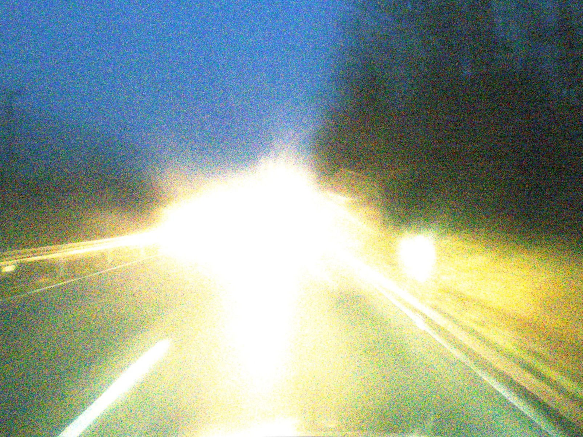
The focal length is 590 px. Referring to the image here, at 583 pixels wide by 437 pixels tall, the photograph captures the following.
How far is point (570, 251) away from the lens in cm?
968

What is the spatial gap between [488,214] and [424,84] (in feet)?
31.2

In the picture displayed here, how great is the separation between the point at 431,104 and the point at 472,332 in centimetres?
1550

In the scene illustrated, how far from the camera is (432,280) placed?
1242 centimetres

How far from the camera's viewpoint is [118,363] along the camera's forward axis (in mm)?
6066

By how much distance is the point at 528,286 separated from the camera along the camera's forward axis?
914 cm

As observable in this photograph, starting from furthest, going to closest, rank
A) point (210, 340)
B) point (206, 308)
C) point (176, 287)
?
point (176, 287), point (206, 308), point (210, 340)

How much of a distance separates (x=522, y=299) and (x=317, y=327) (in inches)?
122

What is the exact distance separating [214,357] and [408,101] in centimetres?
2034

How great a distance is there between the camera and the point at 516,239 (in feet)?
41.4

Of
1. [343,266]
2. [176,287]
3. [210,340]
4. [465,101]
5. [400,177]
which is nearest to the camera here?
[210,340]

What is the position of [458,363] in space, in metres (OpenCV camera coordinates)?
(1.77, 1.47, 6.21)

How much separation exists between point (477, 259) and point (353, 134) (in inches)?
1104

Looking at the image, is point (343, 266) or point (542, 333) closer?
point (542, 333)

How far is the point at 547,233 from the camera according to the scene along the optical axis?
11.8 m

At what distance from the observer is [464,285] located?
11.3m

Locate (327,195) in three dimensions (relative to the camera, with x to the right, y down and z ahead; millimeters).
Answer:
(4436, -2632, 71443)

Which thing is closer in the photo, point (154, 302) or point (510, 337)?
point (510, 337)

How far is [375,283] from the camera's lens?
44.2ft

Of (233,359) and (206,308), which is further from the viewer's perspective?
(206,308)

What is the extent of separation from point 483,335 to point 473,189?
12309mm

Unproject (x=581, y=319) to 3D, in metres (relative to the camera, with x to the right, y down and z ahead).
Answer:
(3.45, 1.15, 6.91)

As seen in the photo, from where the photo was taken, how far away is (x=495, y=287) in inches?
390
